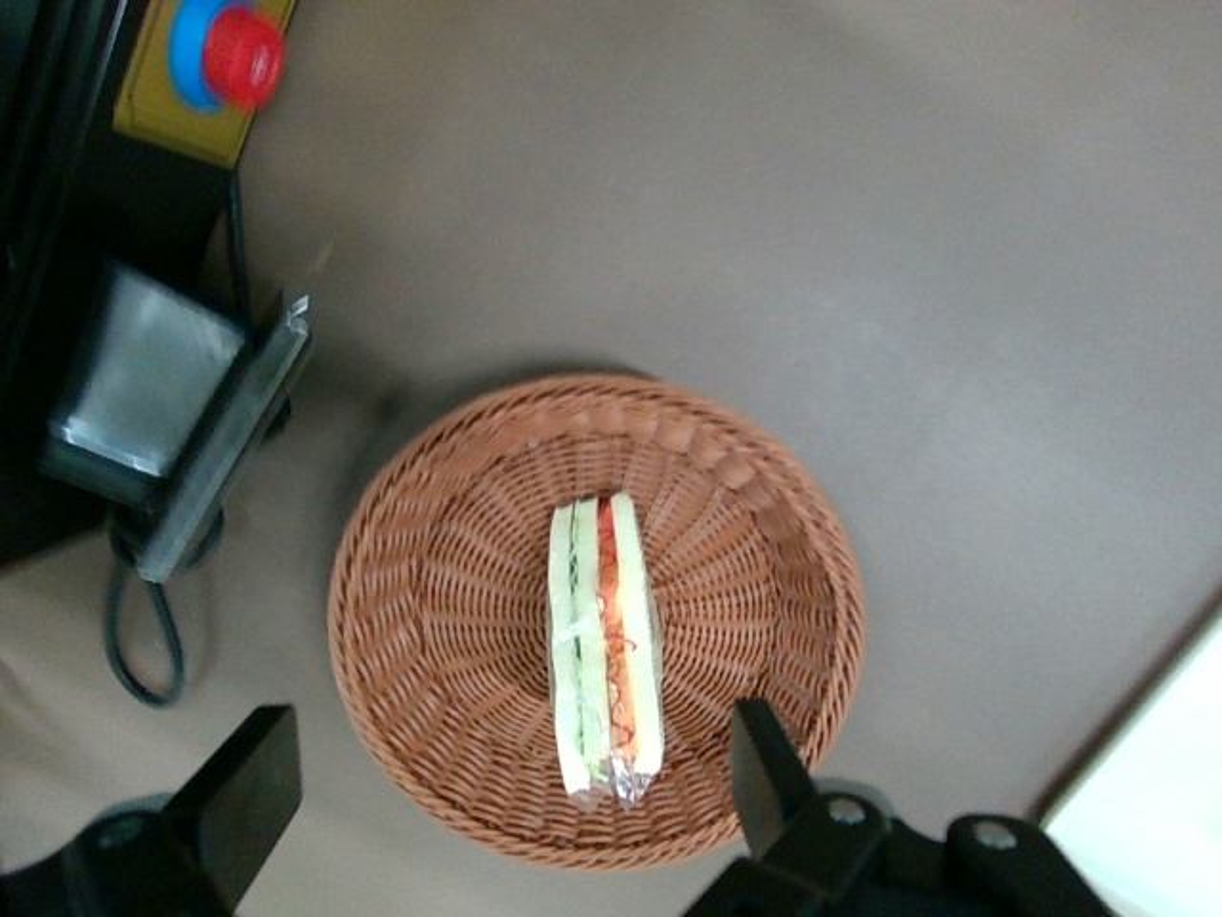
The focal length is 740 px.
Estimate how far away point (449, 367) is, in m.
0.43
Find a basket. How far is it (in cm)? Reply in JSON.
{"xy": [766, 518], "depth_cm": 42.1}
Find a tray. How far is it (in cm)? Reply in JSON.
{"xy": [1167, 791], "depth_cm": 47.9}
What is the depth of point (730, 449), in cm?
38.4
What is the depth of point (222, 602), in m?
0.47
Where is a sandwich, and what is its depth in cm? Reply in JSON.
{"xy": [606, 648], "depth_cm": 36.9}
